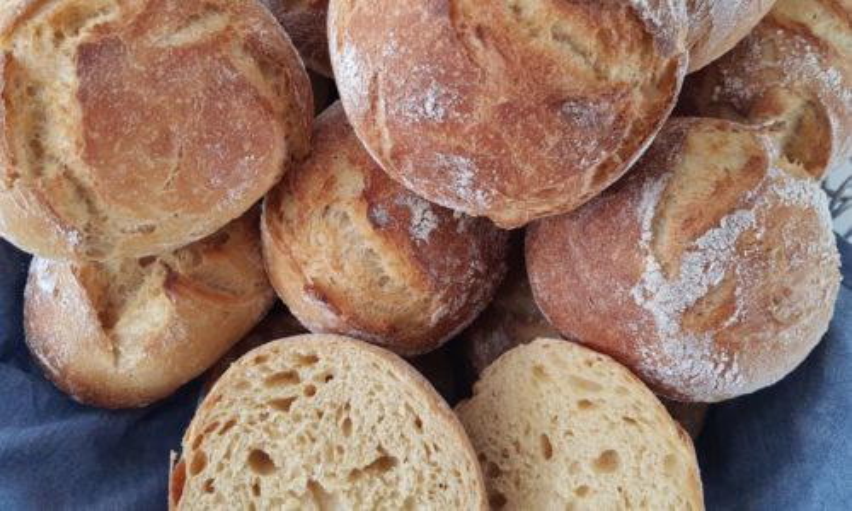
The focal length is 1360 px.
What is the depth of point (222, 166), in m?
0.406
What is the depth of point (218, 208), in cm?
41.4
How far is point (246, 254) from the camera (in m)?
0.460
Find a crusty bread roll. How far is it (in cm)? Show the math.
Location: (694, 266)
Endpoints: (534, 290), (834, 242)
Size in pixels = √((834 - 534)² + (290 - 242)²) = 304 px
Real size ≈ 9.2 cm
Depth = focal length · real size / size in pixels = 1360 · 9.2 / 304 = 41.2 cm
